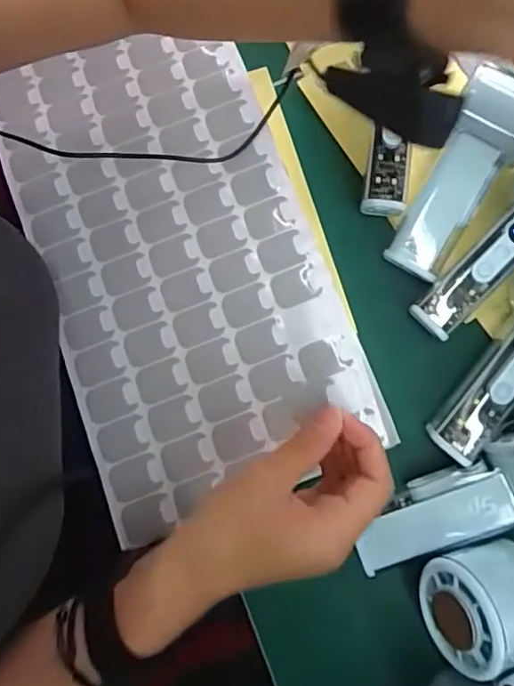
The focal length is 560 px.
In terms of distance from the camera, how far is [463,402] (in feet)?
1.194

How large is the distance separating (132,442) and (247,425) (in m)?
0.080

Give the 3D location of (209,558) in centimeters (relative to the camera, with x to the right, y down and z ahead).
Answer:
(-2.2, 10.0, 30.2)

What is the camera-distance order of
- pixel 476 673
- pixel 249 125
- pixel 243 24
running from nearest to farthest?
1. pixel 243 24
2. pixel 476 673
3. pixel 249 125

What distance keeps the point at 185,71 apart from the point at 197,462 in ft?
0.930

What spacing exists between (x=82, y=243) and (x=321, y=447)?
0.227 metres

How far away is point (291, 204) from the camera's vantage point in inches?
15.60

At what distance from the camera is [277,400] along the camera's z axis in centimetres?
39.8

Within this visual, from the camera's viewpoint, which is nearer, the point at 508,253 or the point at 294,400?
the point at 508,253

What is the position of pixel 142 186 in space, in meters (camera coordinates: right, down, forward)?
(-0.084, -0.118, 0.403)

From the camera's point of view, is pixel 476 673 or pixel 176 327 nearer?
pixel 476 673

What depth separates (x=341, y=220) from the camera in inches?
16.27

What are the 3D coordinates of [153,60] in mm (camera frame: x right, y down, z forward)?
(-80, -218, 402)

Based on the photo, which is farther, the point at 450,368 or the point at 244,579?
the point at 450,368

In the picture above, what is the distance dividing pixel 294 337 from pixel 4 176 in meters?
0.246

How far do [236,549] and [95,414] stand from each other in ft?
0.522

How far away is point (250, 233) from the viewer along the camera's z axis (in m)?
0.400

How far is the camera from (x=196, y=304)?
403 mm

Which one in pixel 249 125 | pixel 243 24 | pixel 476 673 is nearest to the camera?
pixel 243 24

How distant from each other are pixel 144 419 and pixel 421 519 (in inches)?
7.50

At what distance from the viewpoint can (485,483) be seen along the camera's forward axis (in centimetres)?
36.8

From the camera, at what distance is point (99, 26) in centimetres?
29.0

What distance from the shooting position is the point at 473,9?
195 millimetres
